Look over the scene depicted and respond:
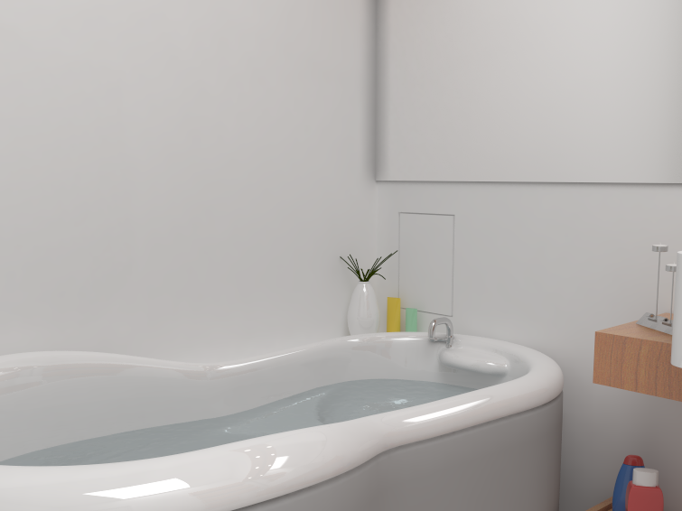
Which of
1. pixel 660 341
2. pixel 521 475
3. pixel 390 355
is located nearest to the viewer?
pixel 660 341

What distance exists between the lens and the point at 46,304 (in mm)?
2021

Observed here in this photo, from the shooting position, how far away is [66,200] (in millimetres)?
2039

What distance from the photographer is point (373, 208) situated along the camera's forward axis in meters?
2.83

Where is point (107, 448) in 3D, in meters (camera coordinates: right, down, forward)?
(-0.56, 0.46, 1.87)

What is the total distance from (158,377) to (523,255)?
1.13 meters

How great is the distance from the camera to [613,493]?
6.90 ft

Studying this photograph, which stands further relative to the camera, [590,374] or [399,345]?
[399,345]

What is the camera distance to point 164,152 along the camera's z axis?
2233 mm

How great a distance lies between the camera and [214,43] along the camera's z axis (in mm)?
2321

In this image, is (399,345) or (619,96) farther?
(399,345)

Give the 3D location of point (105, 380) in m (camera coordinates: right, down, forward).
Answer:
(-0.59, 0.31, 1.97)

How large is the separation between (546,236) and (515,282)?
0.18m

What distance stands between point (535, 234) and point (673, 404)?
23.6 inches

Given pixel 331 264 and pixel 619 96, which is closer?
pixel 619 96

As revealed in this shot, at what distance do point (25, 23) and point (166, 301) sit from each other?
82cm

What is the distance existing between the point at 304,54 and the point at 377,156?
46cm

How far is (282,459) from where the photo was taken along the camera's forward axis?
1270 mm

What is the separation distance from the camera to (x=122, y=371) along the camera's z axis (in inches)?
78.3

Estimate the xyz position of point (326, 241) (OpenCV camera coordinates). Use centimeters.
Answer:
(-5, -5, 269)

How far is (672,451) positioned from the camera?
7.04 ft

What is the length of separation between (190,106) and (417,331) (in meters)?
1.08

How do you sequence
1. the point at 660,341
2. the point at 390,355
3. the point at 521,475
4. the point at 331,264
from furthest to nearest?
the point at 331,264 > the point at 390,355 > the point at 521,475 > the point at 660,341
